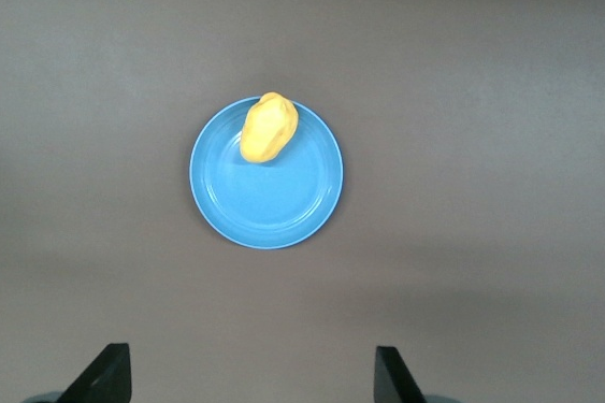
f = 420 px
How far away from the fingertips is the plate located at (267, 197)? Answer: Around 403 millimetres, I'd say.
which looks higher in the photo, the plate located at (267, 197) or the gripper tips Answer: The plate located at (267, 197) is higher in the photo.
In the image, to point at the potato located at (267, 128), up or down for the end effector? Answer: Up, toward the potato located at (267, 128).
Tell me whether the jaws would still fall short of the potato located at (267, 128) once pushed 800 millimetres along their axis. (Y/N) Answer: N
